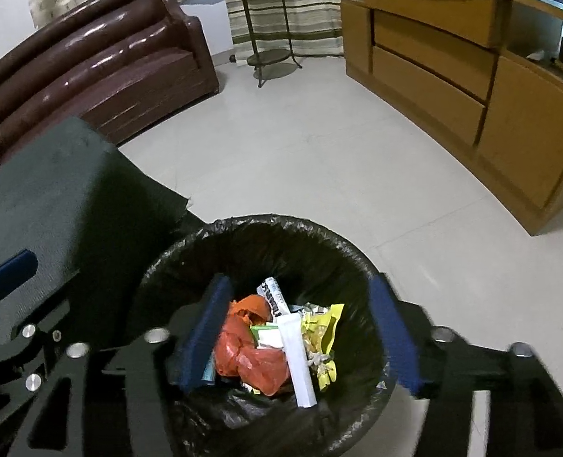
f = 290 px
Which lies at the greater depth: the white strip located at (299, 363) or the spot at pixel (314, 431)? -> The white strip located at (299, 363)
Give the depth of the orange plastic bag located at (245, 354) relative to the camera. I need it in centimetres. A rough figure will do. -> Around 24 centimeters
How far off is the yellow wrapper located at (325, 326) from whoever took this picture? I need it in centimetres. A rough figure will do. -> Around 24 centimeters
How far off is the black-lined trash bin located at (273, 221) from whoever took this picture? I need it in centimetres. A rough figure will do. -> Around 27 centimeters
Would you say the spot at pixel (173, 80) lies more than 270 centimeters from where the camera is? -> No
